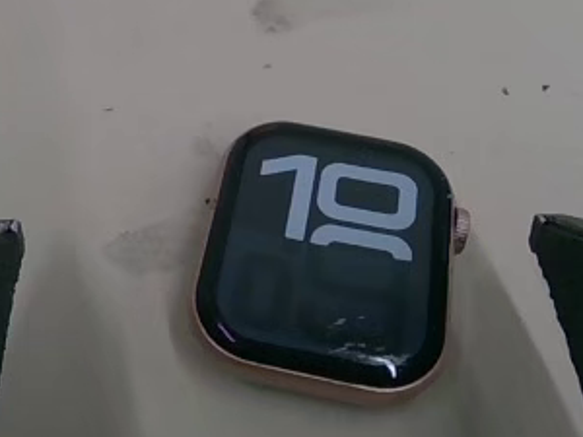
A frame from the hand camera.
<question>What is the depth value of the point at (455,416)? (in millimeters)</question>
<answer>approx. 109 millimeters</answer>
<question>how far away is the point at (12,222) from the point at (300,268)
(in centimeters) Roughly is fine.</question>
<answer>approx. 4 centimeters</answer>
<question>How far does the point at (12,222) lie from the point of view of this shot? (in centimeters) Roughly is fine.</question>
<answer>approx. 10 centimeters</answer>
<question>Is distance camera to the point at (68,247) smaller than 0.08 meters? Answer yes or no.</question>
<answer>no</answer>
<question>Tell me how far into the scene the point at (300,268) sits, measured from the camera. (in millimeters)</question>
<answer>approx. 107 millimeters</answer>
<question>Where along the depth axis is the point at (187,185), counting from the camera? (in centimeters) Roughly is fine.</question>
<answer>approx. 12 centimeters</answer>
